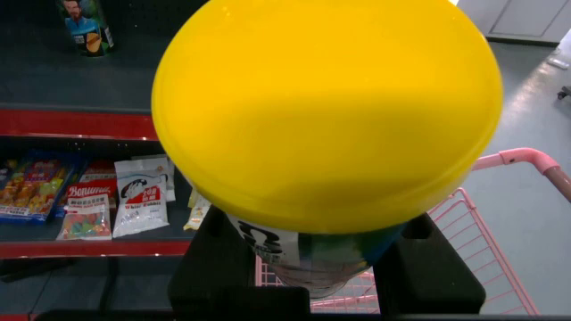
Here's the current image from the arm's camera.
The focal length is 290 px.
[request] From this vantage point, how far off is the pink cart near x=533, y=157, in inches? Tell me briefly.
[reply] The range from the camera to the pink cart near x=533, y=157 is 20.1 inches.
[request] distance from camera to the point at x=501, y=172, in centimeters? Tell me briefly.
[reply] The point at x=501, y=172 has a depth from the camera of 163.4 centimeters.
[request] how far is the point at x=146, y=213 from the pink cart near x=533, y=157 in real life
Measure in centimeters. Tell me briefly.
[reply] The distance separating the pink cart near x=533, y=157 and the point at x=146, y=213 is roughly 82.2 centimeters.
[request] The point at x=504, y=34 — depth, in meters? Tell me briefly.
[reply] The point at x=504, y=34 has a depth from the camera of 3.276 meters.
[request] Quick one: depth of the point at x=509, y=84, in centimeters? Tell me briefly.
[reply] In this image, the depth of the point at x=509, y=84 is roughly 247.5 centimeters.
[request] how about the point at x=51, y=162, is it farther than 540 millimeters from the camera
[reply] yes
